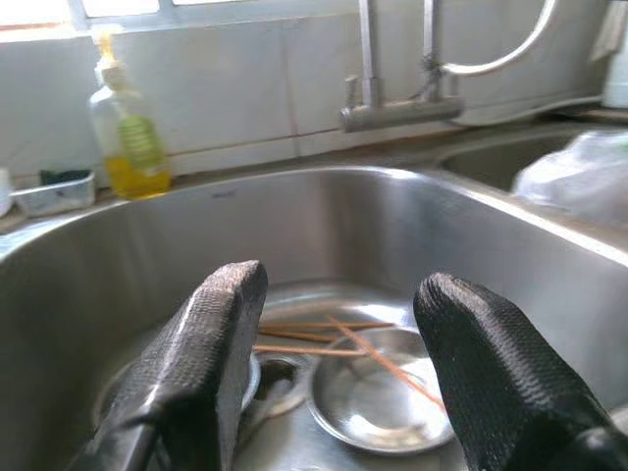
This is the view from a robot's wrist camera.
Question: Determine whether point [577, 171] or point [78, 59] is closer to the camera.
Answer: Point [577, 171]

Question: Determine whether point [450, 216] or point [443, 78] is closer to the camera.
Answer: Point [450, 216]

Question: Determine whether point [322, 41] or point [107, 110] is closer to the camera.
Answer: Point [107, 110]

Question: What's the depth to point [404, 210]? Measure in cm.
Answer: 47.0 centimetres

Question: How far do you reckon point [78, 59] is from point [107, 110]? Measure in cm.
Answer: 8.5 centimetres

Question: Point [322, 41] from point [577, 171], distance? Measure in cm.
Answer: 37.2 centimetres

